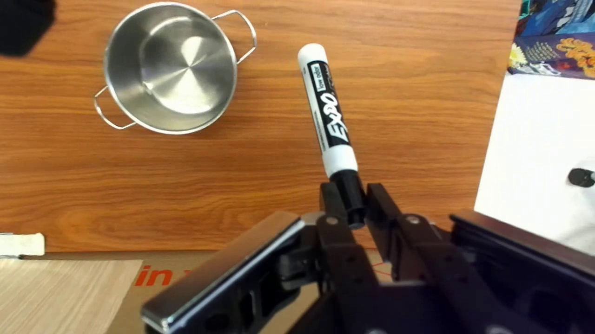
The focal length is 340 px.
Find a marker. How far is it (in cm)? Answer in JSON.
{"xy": [340, 161], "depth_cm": 16.9}
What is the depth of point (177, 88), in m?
0.319
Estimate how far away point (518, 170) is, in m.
1.219
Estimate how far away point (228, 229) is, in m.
0.377
